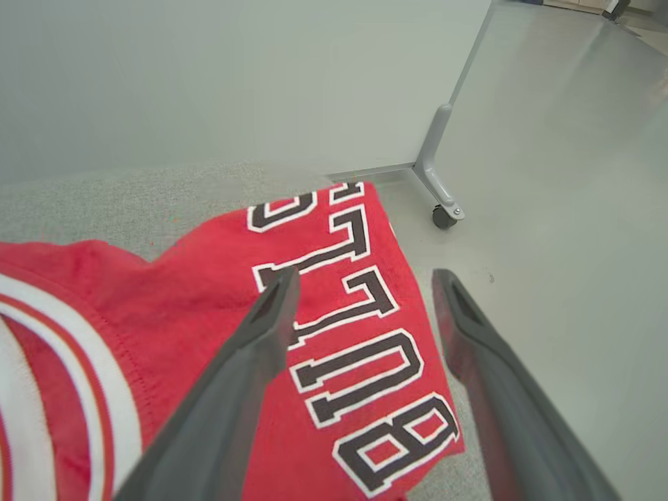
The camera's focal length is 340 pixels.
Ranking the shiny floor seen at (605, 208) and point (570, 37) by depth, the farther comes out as point (570, 37).
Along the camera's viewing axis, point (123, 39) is 456 millimeters out.
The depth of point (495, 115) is 1321 millimeters.
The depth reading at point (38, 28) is 413 millimeters.
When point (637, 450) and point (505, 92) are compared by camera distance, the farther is point (505, 92).
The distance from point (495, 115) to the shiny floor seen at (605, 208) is 537 millimeters.
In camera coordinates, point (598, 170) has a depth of 1193 millimeters.
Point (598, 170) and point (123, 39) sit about 1457 millimeters from each other.
